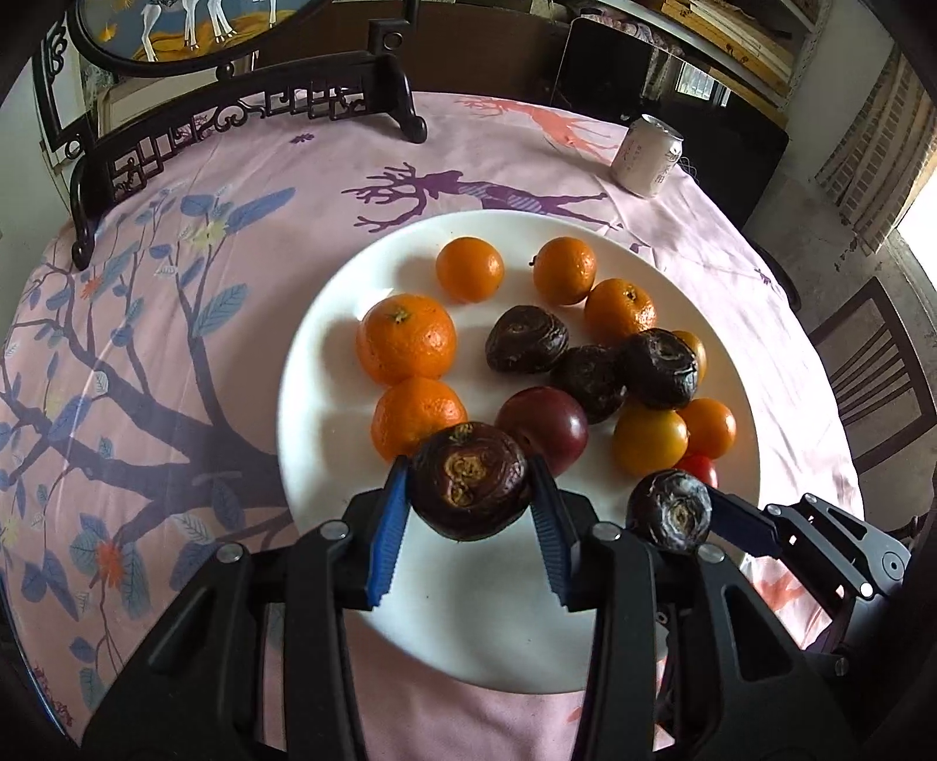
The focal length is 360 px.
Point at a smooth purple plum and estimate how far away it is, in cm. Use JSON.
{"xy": [550, 427], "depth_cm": 13.4}
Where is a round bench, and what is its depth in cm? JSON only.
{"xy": [246, 194], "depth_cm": 23.1}
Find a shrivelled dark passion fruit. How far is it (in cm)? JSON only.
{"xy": [468, 479], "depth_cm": 10.7}
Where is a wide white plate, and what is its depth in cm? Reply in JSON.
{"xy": [328, 327], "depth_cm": 15.3}
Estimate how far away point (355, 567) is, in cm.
7.0
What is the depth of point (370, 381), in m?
0.164
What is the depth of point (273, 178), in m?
0.247
